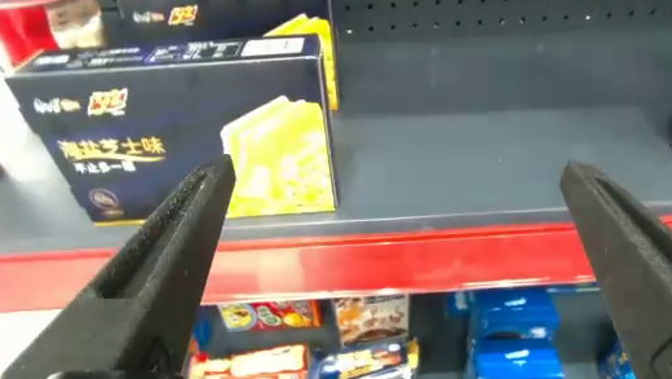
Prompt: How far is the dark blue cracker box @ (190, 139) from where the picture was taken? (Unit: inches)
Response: ~9.9 inches.

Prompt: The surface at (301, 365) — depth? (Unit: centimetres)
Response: ~54.3 centimetres.

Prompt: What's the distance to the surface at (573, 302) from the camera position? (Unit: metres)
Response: ~0.615 metres.

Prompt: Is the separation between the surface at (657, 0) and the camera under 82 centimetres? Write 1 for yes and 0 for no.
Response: 1

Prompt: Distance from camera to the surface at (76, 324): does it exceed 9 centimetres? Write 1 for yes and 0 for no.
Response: 0

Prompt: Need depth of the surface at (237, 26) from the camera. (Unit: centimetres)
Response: ~34.0 centimetres.

